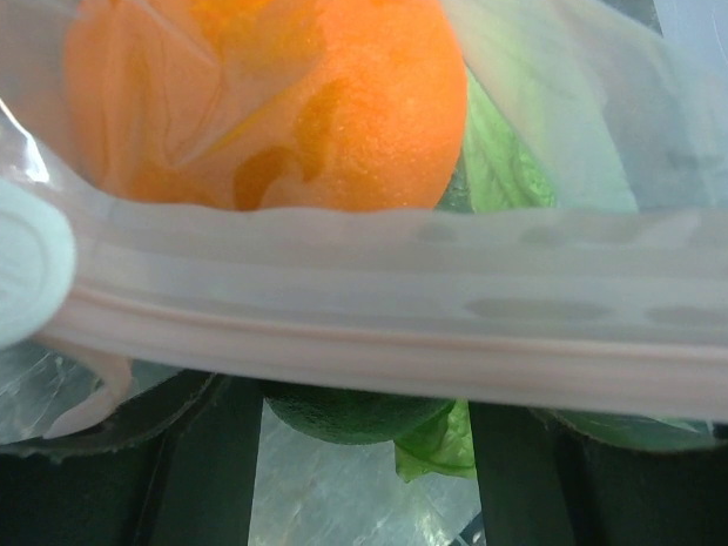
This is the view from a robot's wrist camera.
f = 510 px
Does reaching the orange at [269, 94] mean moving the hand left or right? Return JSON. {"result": "left"}
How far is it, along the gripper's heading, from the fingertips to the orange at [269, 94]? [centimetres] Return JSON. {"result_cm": 2.3}
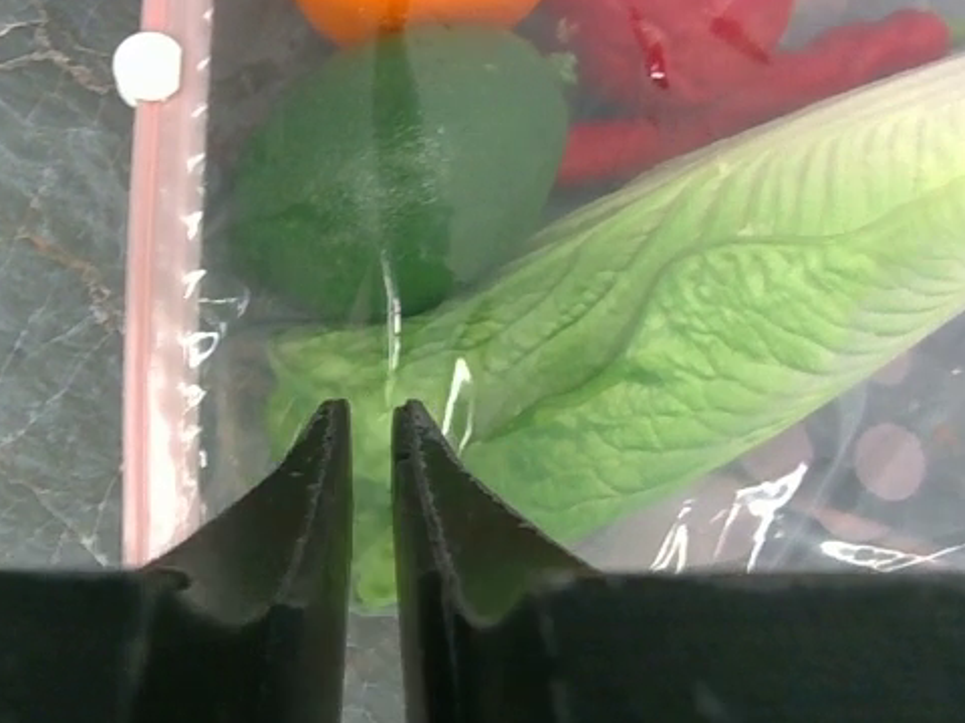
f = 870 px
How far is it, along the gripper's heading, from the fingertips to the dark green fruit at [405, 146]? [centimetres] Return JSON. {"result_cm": 7.0}
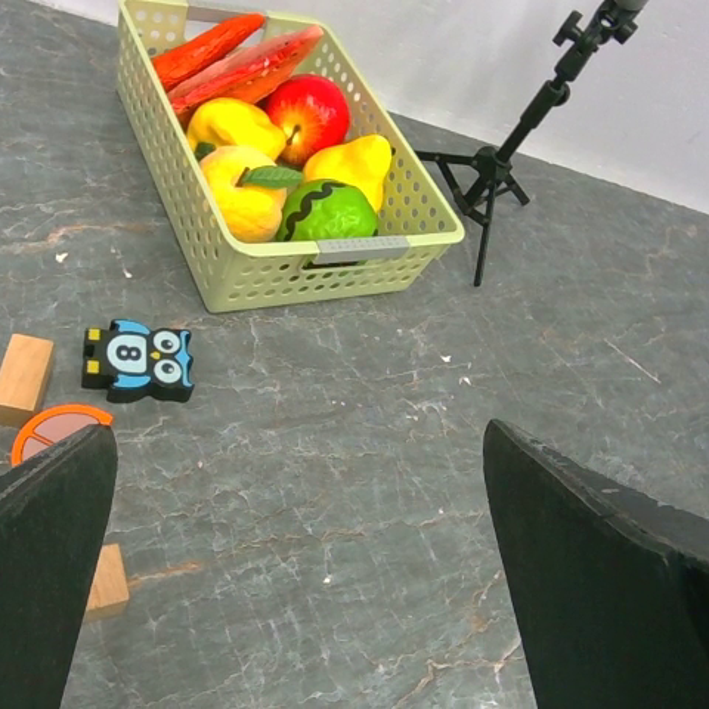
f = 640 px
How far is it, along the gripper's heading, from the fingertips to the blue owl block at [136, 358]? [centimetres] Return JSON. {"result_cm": 18.1}
